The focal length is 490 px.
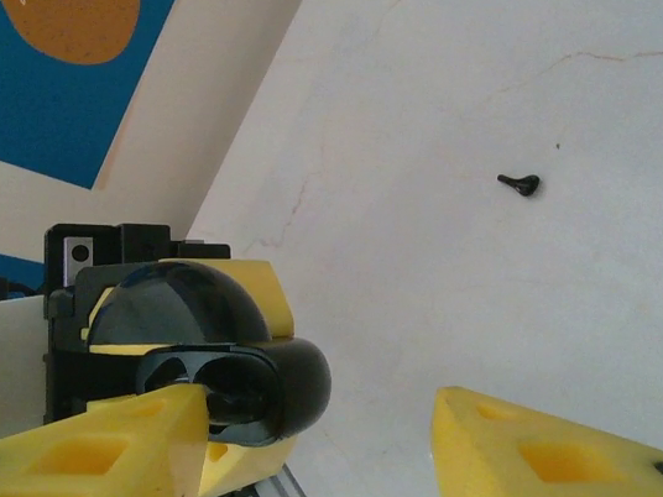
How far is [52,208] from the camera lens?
640 millimetres

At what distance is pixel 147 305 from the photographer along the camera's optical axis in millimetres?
94

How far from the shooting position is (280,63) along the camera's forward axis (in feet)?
2.077

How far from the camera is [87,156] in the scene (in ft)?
2.086

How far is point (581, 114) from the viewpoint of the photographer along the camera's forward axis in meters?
0.334

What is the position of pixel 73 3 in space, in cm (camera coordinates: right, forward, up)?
(-30.8, 55.5, 29.3)

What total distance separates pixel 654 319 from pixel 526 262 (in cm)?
8.2

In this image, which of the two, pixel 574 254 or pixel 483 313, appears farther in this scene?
pixel 483 313

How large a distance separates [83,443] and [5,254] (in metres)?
0.688

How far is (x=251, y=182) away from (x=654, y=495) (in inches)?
22.77

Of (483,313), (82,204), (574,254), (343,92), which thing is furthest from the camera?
(82,204)

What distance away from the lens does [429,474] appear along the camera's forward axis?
348mm

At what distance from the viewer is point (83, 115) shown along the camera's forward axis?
61.3 cm

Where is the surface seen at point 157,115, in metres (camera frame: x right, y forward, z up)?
(-0.244, 0.667, 0.187)

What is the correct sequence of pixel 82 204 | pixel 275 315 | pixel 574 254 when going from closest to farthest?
pixel 275 315 < pixel 574 254 < pixel 82 204

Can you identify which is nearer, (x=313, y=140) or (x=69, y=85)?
(x=313, y=140)

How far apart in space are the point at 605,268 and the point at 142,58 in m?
0.589

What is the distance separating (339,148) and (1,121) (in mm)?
415

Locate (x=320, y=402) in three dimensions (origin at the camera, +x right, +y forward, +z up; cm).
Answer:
(-0.2, 10.2, -3.2)

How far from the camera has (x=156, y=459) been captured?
67 mm

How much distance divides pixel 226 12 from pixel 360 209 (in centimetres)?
39.4

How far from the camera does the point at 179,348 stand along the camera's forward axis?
10.6 centimetres
